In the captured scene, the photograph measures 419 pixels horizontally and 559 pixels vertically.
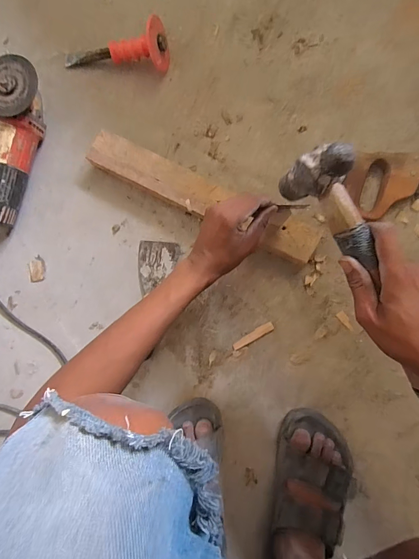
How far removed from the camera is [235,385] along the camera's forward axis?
53.7 centimetres

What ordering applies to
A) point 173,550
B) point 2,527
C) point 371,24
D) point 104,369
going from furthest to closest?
point 371,24, point 104,369, point 173,550, point 2,527

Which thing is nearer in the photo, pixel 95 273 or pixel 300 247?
pixel 300 247

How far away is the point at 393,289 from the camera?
0.28m

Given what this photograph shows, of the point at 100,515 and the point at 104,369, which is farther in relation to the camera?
the point at 104,369

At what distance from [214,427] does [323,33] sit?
68.8 cm

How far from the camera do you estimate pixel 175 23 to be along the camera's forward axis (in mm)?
595

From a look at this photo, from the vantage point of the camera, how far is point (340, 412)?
51.9cm

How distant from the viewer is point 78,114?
1.959 ft

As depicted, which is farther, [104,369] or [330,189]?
[104,369]

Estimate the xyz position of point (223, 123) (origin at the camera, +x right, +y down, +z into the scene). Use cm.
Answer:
(2.5, -27.3, 57.0)

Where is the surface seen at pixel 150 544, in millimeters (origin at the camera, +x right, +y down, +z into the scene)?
(-25, 110, 135)

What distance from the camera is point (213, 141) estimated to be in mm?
570

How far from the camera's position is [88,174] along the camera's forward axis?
58.8 centimetres

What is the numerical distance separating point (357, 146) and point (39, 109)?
1.799ft

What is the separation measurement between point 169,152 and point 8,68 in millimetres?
281

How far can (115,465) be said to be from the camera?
14.6 centimetres

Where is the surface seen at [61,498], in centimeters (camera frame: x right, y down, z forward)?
(-6.0, 8.9, 13.2)

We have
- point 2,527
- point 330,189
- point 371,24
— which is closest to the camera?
point 2,527

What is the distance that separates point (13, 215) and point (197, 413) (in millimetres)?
459

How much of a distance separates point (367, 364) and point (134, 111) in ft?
1.95

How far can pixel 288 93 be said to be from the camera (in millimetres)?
564

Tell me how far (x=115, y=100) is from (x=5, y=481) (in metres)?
0.62
